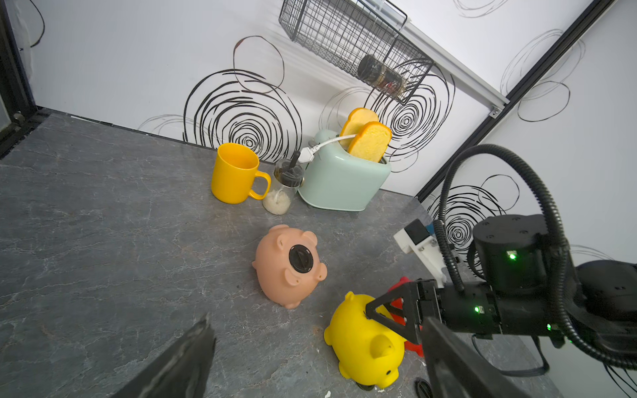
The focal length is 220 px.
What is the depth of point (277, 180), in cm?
47.2
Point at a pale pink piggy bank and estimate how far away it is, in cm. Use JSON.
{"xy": [290, 270], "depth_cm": 32.4}
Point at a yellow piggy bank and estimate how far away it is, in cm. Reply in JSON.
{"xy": [368, 347], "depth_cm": 31.1}
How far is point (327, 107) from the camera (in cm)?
64.0
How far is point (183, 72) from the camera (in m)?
0.500
